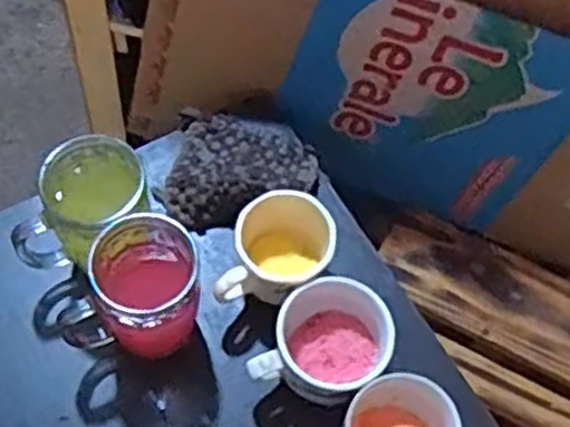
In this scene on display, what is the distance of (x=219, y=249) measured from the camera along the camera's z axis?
2.253 feet

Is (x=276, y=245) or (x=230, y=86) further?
(x=230, y=86)

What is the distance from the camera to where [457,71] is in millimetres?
694

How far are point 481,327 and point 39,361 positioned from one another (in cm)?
41.5

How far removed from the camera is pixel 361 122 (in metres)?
0.77

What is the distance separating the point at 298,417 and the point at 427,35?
1.066ft

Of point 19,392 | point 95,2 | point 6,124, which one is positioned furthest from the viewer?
point 6,124

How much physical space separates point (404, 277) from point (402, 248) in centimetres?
3.3

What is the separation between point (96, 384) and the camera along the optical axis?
2.085 ft

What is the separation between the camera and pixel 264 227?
0.68 meters

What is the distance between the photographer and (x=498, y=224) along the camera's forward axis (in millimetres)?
833

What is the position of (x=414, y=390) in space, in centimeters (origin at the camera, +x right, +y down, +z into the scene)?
(10.0, 13.8, 63.6)

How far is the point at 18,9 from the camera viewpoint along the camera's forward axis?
1.58 m

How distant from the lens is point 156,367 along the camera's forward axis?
667 mm

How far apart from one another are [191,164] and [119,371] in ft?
0.61

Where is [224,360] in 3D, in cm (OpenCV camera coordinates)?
(-4.9, 11.9, 65.7)

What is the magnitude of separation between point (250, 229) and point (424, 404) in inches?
7.74

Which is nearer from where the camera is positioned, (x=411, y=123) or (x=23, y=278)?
(x=23, y=278)

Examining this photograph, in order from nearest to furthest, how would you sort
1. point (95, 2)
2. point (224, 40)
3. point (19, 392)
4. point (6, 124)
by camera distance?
1. point (19, 392)
2. point (224, 40)
3. point (95, 2)
4. point (6, 124)

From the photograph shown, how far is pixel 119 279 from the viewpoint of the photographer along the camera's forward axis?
2.134 feet

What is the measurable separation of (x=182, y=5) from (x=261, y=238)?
0.21 m

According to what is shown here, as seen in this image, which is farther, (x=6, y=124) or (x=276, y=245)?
(x=6, y=124)

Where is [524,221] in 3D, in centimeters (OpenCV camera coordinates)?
(24.0, 0.8, 82.4)
